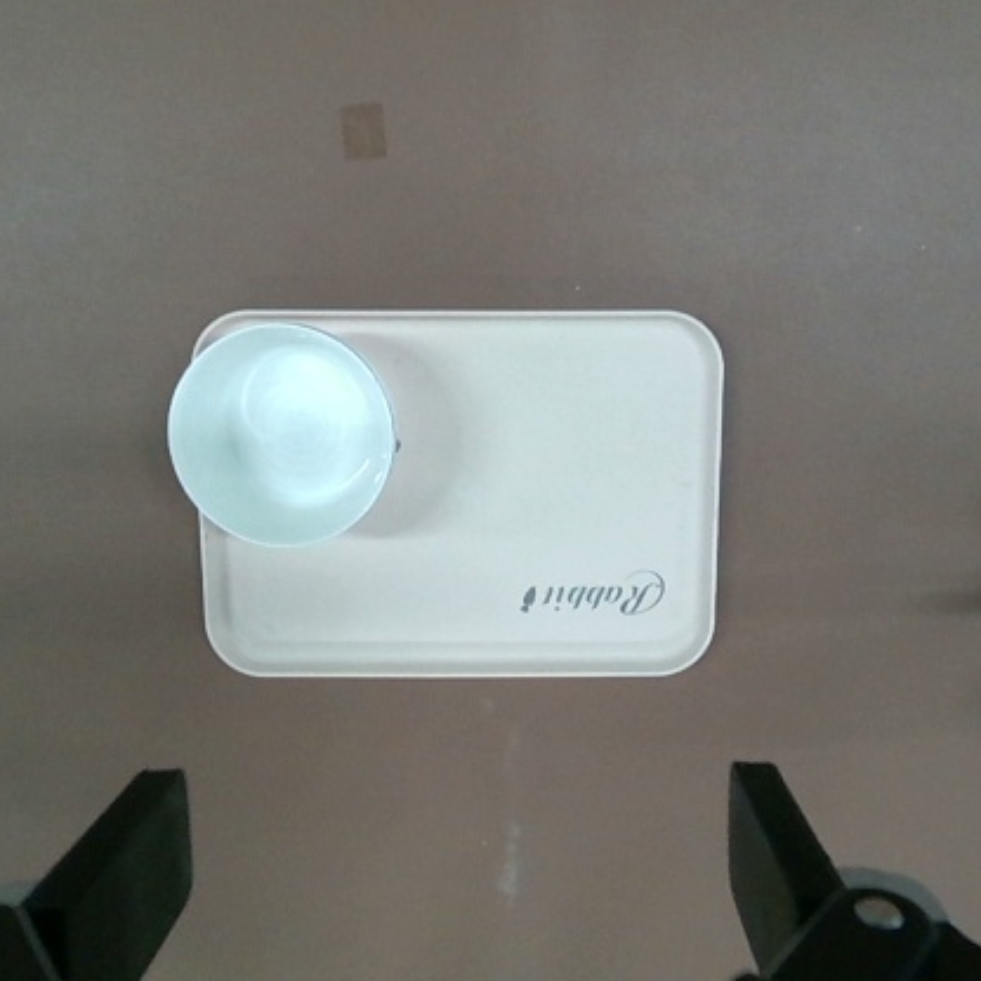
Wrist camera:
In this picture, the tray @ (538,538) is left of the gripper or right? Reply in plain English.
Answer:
To center on the tray, the arm must translate right.
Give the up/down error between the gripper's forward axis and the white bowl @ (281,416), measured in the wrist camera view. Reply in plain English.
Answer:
Measured in the wrist cam image, the white bowl's vertical distance from the end effector's aim line is 42 millimetres up.
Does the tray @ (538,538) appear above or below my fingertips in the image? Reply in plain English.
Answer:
In the image, the tray @ (538,538) is above the fingertips.
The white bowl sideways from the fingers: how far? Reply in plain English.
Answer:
The lateral offset of the white bowl from the gripper fingertips is 127 millimetres to the left.
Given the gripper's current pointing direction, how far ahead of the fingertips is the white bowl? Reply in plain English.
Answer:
Projected onto the approach axis, the distance from the fingertips to the white bowl comes to 364 millimetres.
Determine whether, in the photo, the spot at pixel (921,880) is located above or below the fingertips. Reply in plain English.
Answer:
The spot at pixel (921,880) appears below the fingertips in the photo.
